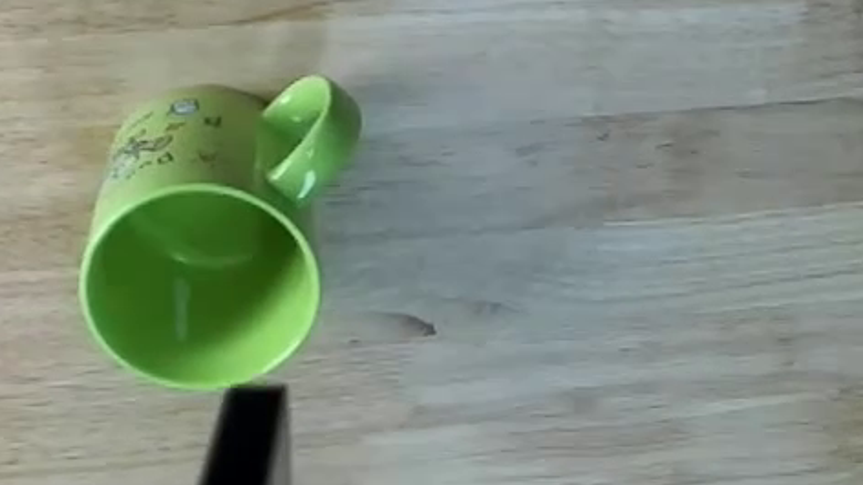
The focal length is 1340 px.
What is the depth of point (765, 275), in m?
0.614
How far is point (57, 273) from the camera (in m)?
0.577
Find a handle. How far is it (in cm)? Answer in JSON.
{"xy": [313, 118], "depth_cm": 51.4}
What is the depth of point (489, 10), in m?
0.539
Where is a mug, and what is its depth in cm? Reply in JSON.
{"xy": [200, 255], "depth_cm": 56.7}
